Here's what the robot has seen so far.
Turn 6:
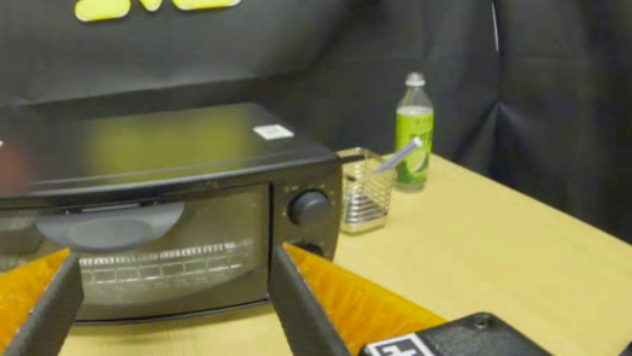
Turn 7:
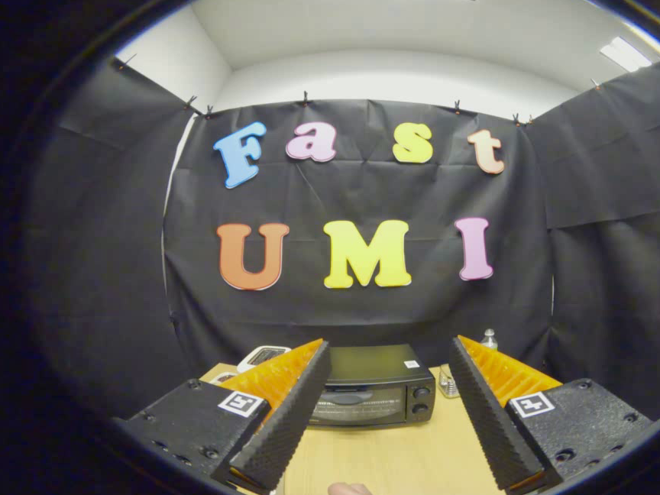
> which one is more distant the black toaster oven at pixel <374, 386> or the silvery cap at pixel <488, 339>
The silvery cap.
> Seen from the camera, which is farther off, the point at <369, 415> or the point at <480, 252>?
The point at <480, 252>.
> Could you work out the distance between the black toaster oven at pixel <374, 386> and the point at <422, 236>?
About 75.5 cm.
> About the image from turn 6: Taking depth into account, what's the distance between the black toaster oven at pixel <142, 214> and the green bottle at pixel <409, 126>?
About 44.0 cm.
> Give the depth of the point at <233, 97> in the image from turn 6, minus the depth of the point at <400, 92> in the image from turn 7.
-41.7 cm.
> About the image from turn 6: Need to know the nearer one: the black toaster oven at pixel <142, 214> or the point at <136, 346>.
The black toaster oven at pixel <142, 214>.
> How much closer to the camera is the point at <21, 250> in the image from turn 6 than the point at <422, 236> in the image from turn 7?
75.6 cm.
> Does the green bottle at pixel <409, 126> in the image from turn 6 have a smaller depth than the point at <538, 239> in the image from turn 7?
Yes.
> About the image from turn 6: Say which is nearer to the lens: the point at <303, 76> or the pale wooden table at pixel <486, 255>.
The pale wooden table at pixel <486, 255>.
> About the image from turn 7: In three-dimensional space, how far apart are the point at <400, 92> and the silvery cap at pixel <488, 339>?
About 150.2 cm.
